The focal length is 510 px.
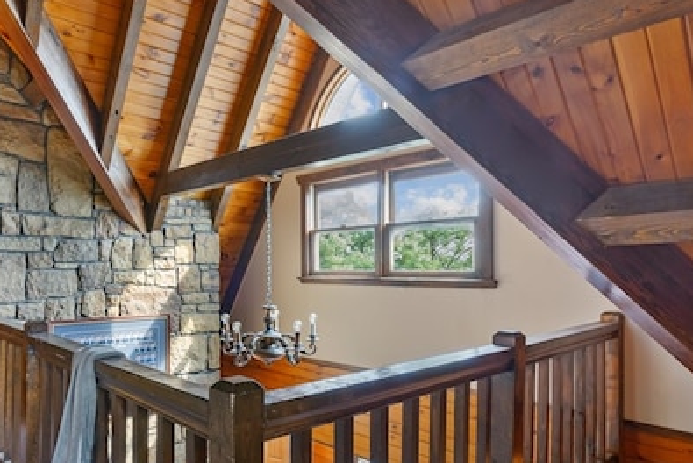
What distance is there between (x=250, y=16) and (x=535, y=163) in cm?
318

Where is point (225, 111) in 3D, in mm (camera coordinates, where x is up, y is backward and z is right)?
(1103, -4669, -1144)

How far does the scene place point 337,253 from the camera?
537cm

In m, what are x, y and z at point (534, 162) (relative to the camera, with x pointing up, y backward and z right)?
(0.23, -1.84, 0.62)

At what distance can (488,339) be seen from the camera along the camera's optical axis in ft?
13.5

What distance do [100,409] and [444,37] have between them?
1617 mm

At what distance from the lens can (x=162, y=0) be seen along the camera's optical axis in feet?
12.2

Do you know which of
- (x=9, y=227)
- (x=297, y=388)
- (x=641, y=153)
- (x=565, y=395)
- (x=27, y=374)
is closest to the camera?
(x=297, y=388)

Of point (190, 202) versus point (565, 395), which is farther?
point (190, 202)

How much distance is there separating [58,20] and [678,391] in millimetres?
4673

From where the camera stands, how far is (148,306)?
4.61m

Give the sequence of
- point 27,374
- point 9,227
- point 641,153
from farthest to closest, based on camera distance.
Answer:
point 9,227
point 27,374
point 641,153

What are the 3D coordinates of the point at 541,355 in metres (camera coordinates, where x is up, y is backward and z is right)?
(-0.55, -2.33, 0.83)

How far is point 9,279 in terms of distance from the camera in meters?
3.55

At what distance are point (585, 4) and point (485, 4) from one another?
0.30 metres

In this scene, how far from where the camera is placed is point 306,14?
171 centimetres

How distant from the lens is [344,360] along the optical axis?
511 centimetres

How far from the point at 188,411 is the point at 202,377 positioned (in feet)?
13.5

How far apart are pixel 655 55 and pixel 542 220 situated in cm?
59

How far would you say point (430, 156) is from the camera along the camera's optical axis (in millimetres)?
4580

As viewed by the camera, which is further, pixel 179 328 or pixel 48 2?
pixel 179 328

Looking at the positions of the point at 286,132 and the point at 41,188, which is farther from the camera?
the point at 286,132

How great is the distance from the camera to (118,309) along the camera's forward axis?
14.3ft
